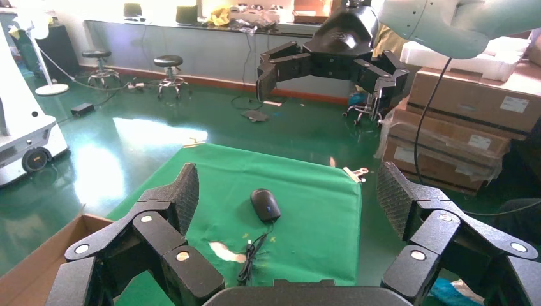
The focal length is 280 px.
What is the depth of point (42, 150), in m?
2.008
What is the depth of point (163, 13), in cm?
344.8
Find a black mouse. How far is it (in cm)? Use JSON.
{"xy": [265, 204], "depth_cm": 68.1}
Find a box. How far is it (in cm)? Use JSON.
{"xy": [35, 270], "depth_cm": 51.2}
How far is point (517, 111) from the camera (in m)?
1.551
